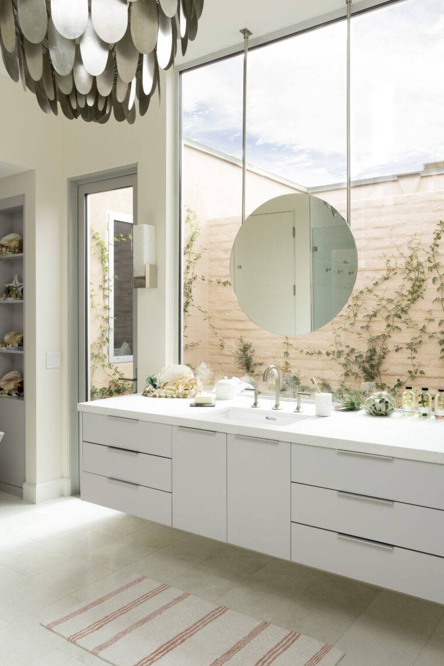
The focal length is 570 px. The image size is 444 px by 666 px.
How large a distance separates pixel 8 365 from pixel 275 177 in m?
2.58

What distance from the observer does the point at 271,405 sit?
3.14 m

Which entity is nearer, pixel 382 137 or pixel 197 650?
pixel 197 650

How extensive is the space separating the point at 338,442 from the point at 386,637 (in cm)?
86

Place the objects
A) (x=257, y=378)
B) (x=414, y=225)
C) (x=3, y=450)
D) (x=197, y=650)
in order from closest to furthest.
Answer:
(x=197, y=650) < (x=414, y=225) < (x=257, y=378) < (x=3, y=450)

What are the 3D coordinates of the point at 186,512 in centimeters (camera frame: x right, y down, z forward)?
(-17, 88, 283)

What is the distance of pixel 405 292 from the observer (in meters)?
2.86

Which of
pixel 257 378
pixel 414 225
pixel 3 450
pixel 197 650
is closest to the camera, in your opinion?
pixel 197 650

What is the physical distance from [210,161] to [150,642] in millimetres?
2682

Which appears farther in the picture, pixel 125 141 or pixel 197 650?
pixel 125 141

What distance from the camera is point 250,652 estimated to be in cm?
229

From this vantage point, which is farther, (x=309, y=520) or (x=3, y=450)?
(x=3, y=450)

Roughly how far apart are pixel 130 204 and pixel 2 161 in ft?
2.97

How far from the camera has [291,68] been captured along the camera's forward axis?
3.28 meters

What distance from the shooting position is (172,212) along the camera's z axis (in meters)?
3.73

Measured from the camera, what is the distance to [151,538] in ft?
11.3

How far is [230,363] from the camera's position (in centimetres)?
352

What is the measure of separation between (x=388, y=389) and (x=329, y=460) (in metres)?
0.75

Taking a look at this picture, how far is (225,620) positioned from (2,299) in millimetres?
2934

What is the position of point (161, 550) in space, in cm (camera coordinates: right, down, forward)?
(-34, 123, 329)

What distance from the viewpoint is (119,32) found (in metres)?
1.32

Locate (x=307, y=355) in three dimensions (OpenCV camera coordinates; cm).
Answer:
(48, 12, 320)

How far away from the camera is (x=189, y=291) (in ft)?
12.2
